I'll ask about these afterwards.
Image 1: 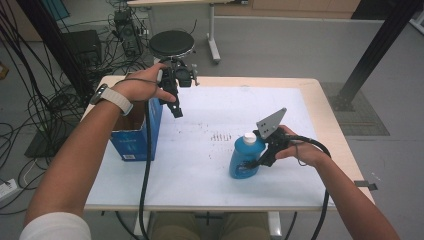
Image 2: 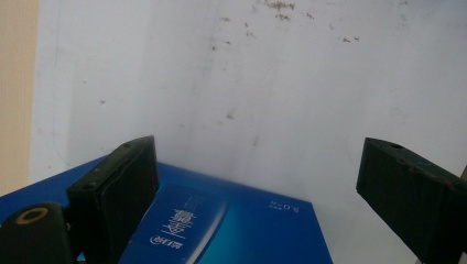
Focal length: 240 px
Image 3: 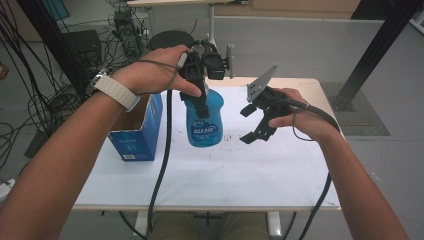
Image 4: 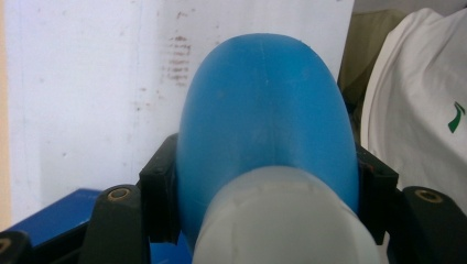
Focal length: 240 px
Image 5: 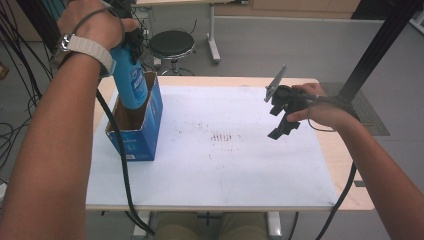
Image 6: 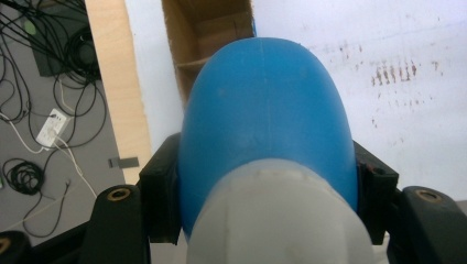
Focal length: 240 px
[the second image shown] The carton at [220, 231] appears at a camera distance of 19.0 centimetres.
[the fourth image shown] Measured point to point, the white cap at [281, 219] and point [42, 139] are 46.5 centimetres apart.
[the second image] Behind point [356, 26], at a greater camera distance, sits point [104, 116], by 5.4 centimetres.
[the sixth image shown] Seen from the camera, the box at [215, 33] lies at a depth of 42.0 centimetres.
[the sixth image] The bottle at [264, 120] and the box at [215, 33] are 38.8 centimetres apart.
